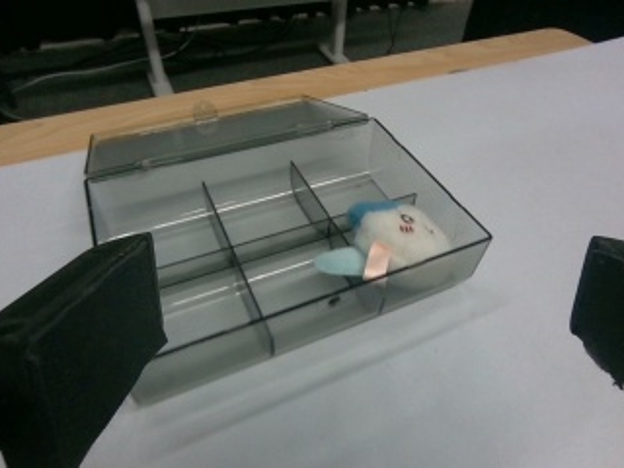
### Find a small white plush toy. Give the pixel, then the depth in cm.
<390, 238>, 21cm

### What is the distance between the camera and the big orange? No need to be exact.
The camera can't see the big orange from here.

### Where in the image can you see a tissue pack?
I can't see the tissue pack here.

